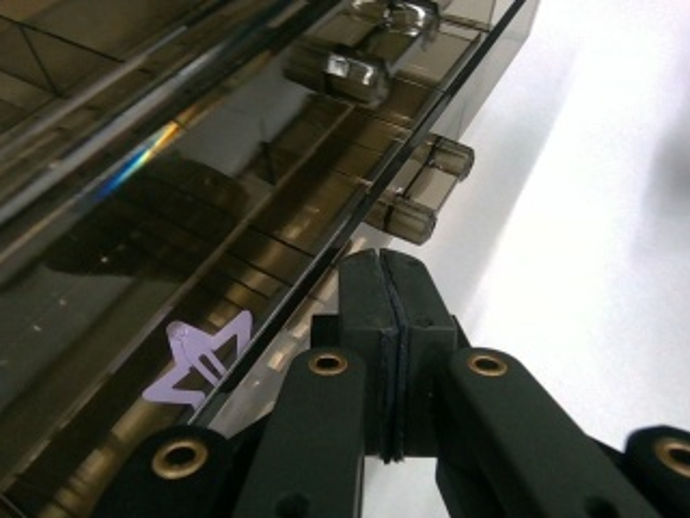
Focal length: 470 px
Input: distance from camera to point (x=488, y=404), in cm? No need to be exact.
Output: 6 cm
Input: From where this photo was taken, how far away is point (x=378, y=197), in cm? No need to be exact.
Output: 12 cm
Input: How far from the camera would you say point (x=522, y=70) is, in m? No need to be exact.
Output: 0.24 m
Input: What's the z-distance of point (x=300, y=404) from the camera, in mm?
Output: 62 mm
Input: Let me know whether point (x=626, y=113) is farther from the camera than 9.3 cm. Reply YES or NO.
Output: YES
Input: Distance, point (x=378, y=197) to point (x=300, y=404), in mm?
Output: 68 mm
